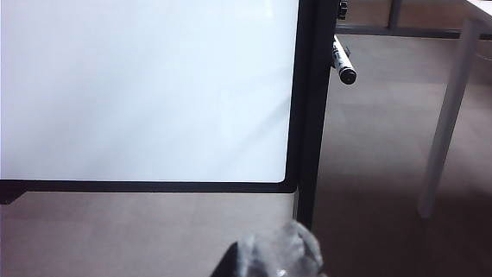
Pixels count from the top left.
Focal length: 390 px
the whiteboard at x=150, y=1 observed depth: 14.9 inches.
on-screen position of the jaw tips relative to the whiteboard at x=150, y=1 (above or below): Below.
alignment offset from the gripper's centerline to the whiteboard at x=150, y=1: Left: 4.8 inches; down: 1.5 inches.
